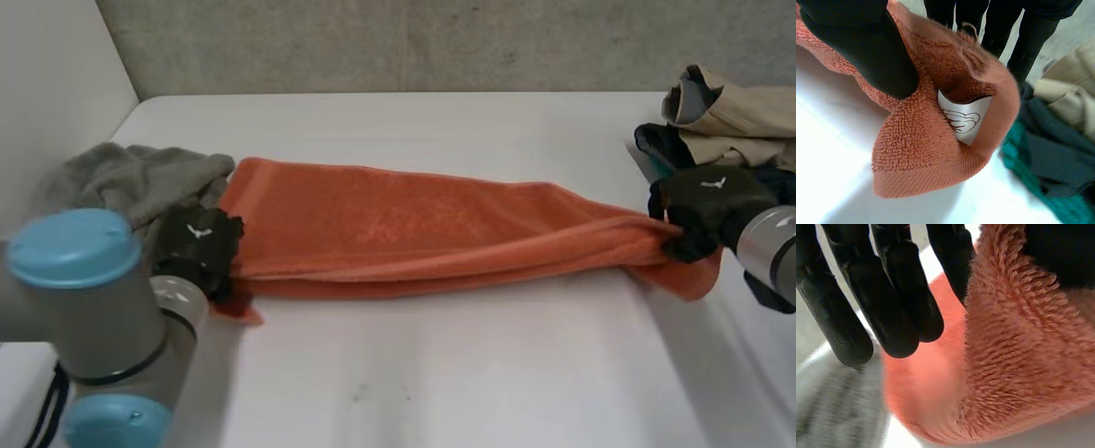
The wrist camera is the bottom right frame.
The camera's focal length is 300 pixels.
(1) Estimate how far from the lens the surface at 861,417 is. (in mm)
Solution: 245 mm.
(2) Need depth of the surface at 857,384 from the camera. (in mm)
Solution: 278 mm.
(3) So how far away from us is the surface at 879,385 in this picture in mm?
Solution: 276 mm.
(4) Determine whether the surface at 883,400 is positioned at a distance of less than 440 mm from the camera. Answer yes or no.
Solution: Yes.
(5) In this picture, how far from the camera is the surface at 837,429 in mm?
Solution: 228 mm.
